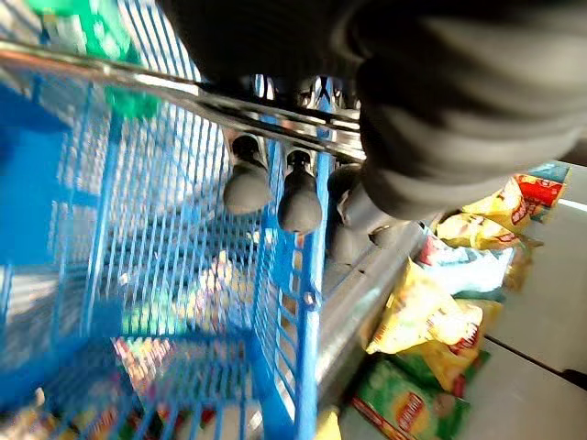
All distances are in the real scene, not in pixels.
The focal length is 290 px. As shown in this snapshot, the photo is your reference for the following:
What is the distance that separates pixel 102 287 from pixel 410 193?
0.383 metres

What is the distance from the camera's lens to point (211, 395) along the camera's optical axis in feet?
0.892

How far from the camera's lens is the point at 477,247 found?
0.793m

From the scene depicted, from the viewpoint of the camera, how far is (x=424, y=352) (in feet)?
2.199

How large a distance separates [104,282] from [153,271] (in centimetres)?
5.3

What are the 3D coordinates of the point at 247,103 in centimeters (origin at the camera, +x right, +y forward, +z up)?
(-1.8, 9.9, 4.6)

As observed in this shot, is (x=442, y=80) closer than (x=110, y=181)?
Yes

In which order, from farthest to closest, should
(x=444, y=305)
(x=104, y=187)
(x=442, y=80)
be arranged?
(x=444, y=305) > (x=104, y=187) > (x=442, y=80)

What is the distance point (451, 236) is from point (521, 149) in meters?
0.842

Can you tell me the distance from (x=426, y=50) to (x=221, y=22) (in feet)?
0.155

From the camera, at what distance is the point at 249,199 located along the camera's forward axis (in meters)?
0.110

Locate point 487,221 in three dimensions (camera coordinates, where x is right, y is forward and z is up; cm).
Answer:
(52.6, 80.8, 4.2)

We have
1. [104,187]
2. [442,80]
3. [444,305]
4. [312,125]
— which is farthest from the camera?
[444,305]

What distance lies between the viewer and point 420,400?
2.136 feet

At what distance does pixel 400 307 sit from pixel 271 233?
15.14 inches

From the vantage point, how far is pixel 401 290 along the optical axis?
0.641 m

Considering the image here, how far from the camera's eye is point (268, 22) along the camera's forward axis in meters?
0.063

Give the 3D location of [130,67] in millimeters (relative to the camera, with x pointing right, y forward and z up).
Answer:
(-61, 104, 61)

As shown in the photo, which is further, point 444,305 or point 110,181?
point 444,305

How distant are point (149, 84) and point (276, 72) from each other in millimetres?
55

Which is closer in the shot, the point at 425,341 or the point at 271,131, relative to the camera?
the point at 271,131

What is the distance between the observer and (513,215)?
857 mm

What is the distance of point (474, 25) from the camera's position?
0.041m
